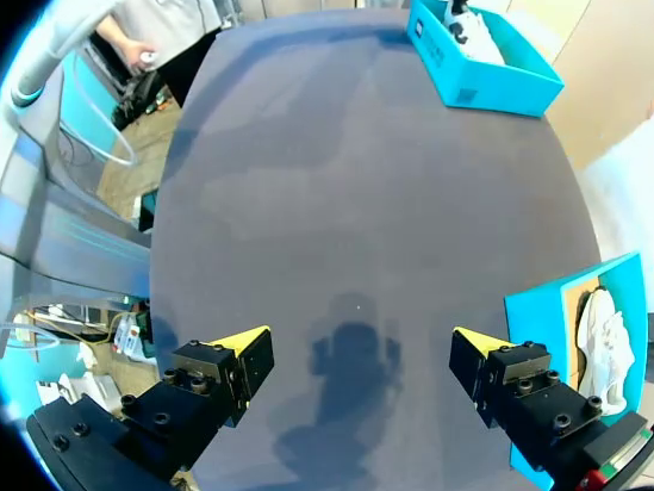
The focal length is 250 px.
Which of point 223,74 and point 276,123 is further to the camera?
point 223,74

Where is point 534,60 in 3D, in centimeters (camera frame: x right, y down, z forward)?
(51.5, -49.2, 34.1)

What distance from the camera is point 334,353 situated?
348mm

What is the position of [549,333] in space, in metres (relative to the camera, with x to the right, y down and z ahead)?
(0.285, 0.120, 0.216)

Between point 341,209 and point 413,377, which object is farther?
point 341,209

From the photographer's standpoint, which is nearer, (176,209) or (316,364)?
(316,364)

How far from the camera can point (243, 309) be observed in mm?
378

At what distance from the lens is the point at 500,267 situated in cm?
34.8

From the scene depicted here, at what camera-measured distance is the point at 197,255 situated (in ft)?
1.343

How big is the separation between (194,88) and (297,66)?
0.308 meters

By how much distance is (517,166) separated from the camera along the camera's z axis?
1.275 feet

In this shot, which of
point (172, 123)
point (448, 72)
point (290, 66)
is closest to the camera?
point (448, 72)

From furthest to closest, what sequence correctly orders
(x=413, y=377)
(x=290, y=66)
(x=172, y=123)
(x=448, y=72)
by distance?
(x=172, y=123) > (x=290, y=66) > (x=448, y=72) > (x=413, y=377)

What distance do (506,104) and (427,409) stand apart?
64.6 cm

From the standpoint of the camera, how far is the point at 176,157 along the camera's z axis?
0.476 meters

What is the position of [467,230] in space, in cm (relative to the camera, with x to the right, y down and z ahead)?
(23.3, -2.4, 37.0)

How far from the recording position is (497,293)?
0.338 meters

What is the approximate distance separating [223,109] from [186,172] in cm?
17.7

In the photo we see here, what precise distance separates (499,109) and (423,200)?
1.113 ft

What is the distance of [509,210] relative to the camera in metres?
0.370

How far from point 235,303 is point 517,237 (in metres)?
0.502

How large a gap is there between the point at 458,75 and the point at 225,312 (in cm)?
60.0

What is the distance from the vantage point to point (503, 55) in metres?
0.454
